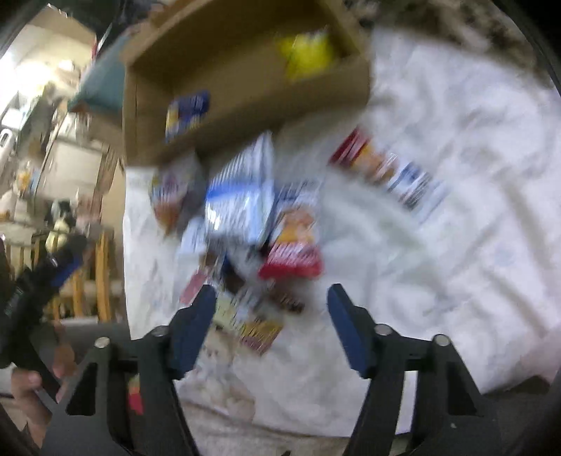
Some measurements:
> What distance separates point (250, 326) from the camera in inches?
6.9
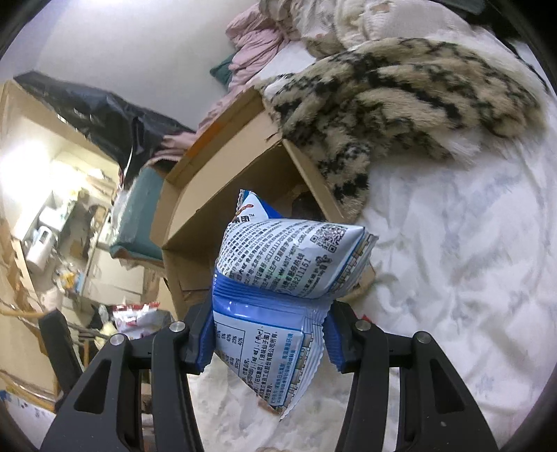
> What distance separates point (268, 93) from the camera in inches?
13.0
